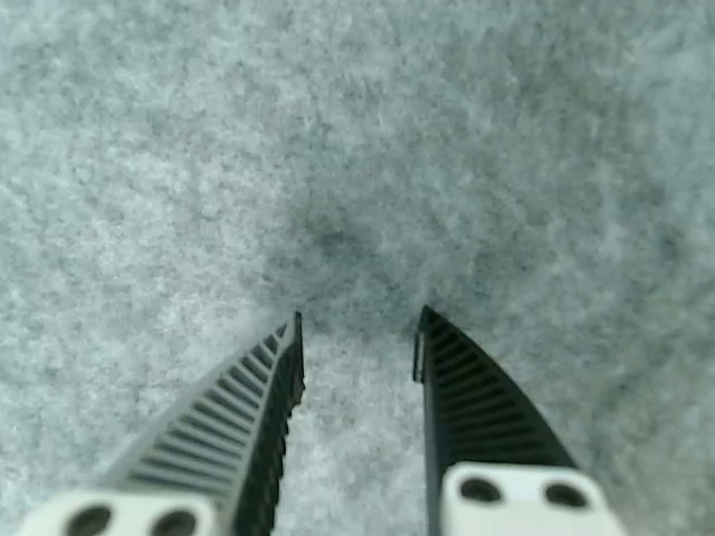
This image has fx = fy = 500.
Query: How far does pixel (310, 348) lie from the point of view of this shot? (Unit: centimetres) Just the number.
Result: 13
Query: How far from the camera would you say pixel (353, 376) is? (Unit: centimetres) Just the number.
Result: 13
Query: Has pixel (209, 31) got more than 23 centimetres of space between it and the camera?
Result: no
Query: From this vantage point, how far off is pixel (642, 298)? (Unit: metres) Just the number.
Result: 0.12
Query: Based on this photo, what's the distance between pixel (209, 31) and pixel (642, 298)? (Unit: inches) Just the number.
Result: 5
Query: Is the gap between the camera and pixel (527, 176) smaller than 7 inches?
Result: yes
